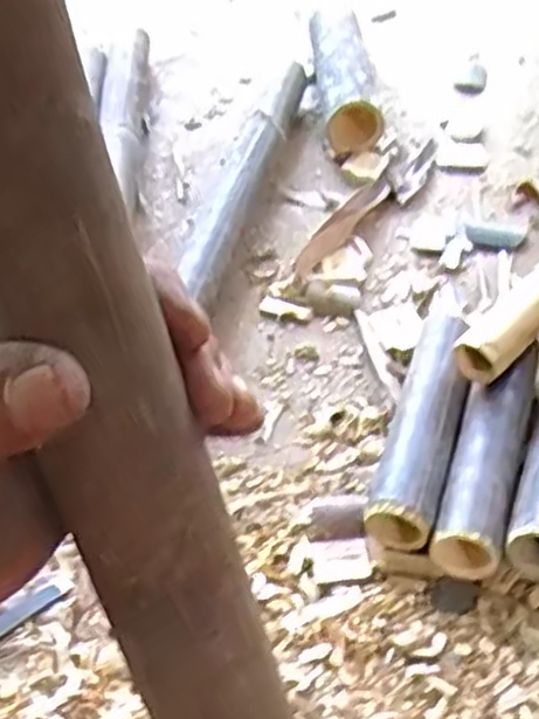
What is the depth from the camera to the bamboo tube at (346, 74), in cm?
111.6
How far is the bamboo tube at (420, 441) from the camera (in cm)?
76.1
